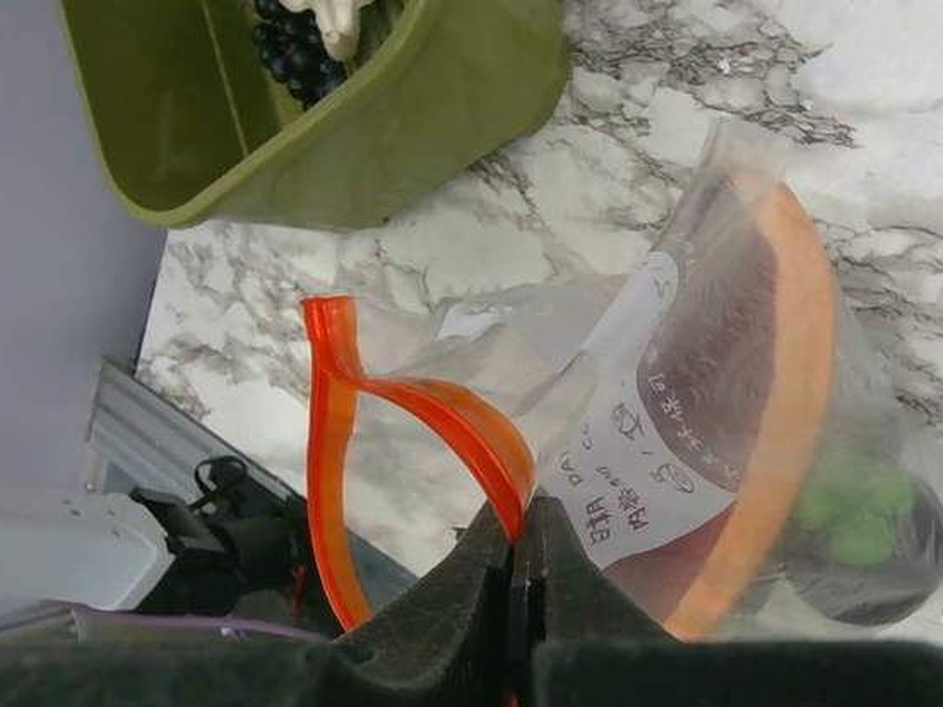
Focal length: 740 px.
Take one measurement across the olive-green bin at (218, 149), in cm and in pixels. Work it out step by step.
True size ≈ 28.1 cm
Edge pixels: (89, 114), (550, 114)
Size in the image = 550 - 89 = 461 px
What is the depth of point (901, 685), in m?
0.033
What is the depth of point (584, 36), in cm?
47.0
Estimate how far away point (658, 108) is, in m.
0.450
